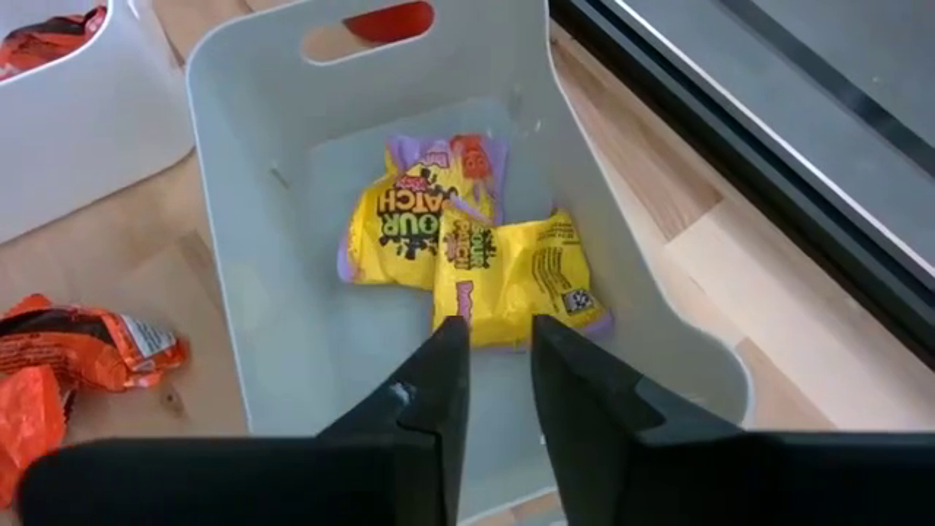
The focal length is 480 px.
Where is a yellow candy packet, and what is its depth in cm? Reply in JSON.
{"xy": [512, 269], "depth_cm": 19.9}
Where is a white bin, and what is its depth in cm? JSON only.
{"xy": [297, 117], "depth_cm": 22.4}
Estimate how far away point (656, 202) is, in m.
0.238
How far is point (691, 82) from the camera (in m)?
0.244
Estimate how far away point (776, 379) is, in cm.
21.0
